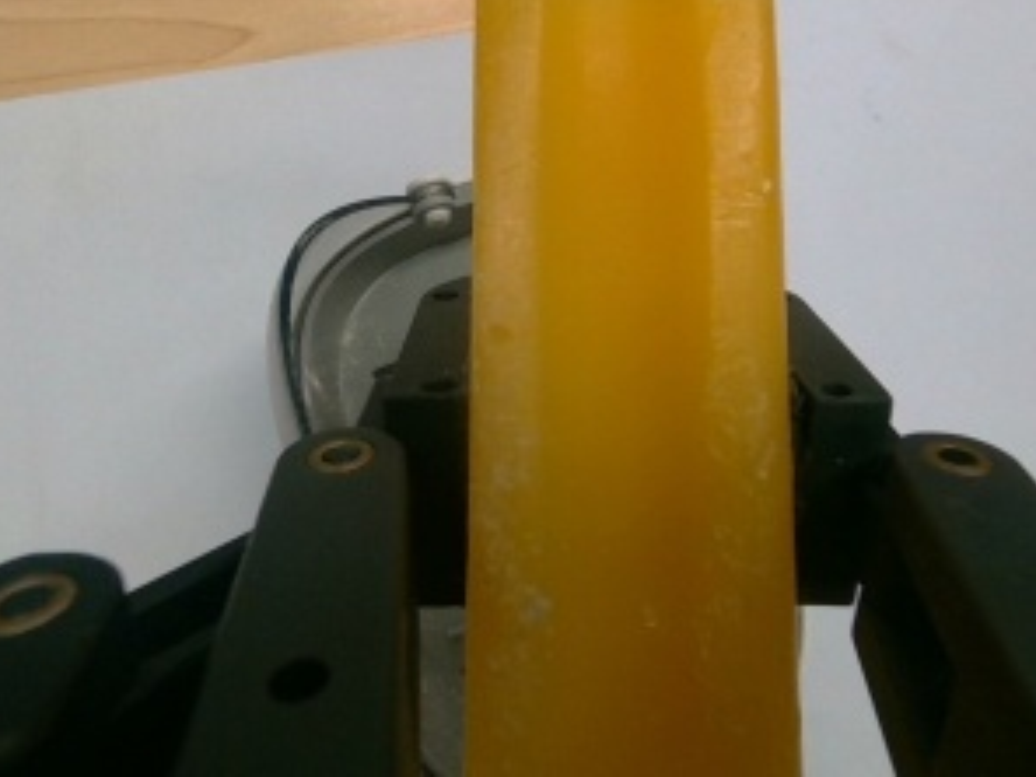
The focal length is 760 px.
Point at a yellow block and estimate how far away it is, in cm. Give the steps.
Pixel: (631, 463)
Endpoints: (474, 357), (785, 357)
Size in pixels = 785 - 474 = 311 px
Actual size ~ 3.1 cm
Distance from the camera = focal length * actual size / size in pixels = 760 * 3.1 / 311 = 7.6 cm
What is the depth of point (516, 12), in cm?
8.1
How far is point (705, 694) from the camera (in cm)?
7.0
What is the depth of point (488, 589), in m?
0.072
